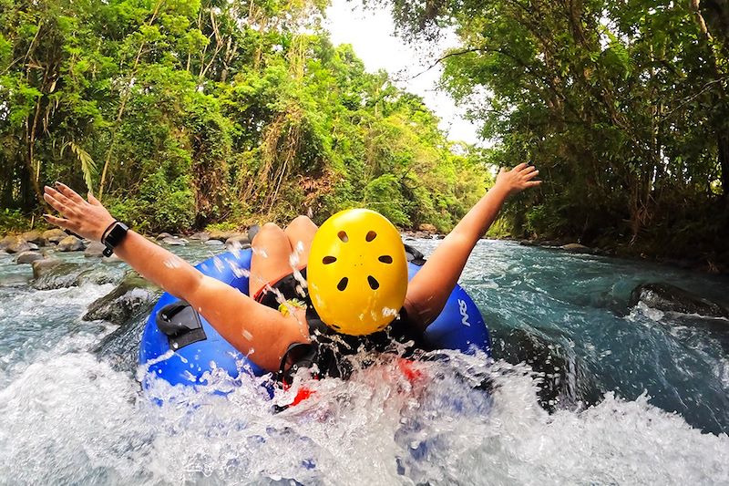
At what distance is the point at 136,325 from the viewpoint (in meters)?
3.57

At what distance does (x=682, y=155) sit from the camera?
20.5 ft

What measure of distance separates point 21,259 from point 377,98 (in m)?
18.9

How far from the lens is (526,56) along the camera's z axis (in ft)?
29.1

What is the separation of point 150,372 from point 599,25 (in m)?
8.99

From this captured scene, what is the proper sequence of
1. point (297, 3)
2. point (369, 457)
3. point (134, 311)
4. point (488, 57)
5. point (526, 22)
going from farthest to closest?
point (297, 3) > point (488, 57) > point (526, 22) > point (134, 311) > point (369, 457)

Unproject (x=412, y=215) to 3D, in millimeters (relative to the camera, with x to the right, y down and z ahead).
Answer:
(2512, -1435, 24453)

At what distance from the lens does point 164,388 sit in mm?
1931

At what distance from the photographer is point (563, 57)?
24.2 ft

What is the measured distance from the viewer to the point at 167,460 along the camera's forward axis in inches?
65.7

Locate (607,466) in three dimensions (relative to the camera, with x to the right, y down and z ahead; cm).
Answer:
(86, 79, 166)

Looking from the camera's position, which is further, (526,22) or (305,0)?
(305,0)

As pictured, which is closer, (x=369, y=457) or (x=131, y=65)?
(x=369, y=457)

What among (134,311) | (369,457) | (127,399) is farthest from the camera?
(134,311)

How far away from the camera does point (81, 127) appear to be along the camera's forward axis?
424 inches

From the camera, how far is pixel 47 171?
34.3 ft

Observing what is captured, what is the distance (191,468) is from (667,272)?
716cm

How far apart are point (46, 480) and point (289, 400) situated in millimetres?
871

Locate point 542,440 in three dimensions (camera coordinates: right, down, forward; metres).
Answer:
(0.68, 0.75, 1.77)

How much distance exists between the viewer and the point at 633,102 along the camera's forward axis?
24.3 feet

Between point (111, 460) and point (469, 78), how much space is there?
1179 cm

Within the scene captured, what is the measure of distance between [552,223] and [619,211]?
2562 millimetres

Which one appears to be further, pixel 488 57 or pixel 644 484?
pixel 488 57
